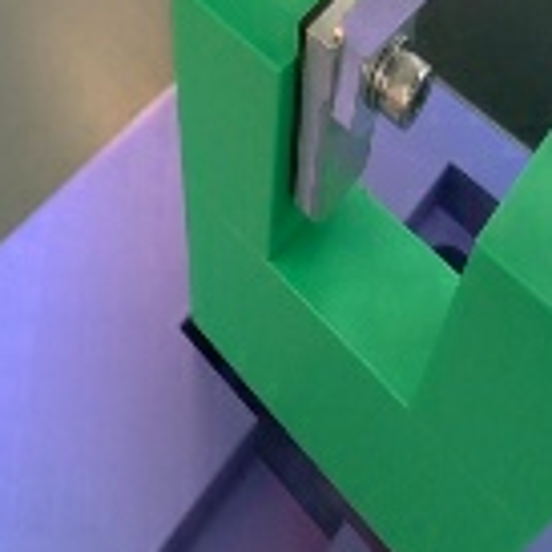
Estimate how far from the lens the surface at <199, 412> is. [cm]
19.2
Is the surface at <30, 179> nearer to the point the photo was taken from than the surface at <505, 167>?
No.
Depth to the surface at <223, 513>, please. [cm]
19.9
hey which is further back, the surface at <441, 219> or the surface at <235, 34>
surface at <441, 219>
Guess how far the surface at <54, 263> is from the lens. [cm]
21.0
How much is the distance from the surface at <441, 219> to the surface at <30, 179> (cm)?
18.7
